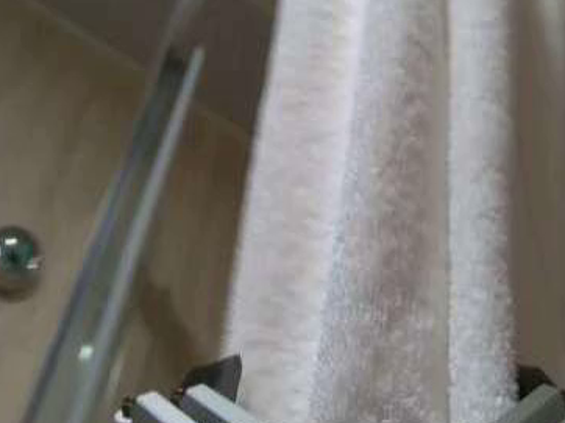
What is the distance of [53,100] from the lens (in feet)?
3.661

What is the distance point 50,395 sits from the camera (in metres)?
0.454

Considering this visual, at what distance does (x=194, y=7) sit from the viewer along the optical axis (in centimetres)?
69.7

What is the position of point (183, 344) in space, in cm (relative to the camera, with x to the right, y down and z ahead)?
(-19.0, 19.3, 101.7)

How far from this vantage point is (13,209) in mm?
977

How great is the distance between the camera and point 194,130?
1.250 metres

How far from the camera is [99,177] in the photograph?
3.552 feet

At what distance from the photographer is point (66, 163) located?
3.498 feet

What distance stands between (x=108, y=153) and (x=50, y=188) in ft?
0.433

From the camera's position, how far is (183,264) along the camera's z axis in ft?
3.593

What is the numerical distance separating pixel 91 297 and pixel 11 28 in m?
0.834

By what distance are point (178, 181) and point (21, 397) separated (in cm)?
45.7

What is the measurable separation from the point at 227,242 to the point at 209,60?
0.319 metres

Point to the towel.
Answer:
[380, 180]

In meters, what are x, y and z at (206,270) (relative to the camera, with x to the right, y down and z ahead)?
(-0.159, 0.094, 1.111)
